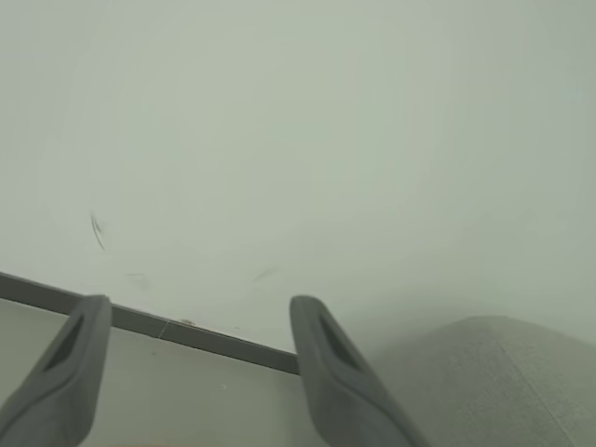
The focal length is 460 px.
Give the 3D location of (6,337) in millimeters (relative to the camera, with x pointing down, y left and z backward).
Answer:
(155, 392, -547)

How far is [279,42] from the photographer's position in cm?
49.5

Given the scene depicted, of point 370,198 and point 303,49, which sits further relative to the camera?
point 370,198

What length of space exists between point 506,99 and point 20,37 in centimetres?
54.9

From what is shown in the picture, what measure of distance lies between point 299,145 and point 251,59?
0.121 meters

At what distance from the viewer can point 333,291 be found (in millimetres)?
724

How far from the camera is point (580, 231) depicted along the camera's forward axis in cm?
74.6

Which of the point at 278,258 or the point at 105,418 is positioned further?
the point at 278,258

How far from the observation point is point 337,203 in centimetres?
63.0

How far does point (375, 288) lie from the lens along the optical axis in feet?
2.422

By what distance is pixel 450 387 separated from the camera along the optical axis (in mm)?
581

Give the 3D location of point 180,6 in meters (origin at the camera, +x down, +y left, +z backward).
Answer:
(-0.218, 0.117, -0.451)

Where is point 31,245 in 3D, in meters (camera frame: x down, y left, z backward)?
(0.029, 0.360, -0.563)

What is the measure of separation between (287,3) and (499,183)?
0.376 metres

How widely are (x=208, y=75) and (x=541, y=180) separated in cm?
46.6

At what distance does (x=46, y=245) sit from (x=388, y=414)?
0.608m

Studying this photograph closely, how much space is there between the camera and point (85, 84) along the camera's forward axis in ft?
1.536

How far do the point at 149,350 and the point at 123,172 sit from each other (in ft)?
0.972

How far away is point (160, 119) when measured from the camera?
0.510m

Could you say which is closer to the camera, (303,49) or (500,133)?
(303,49)

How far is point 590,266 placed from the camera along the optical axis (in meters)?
0.797
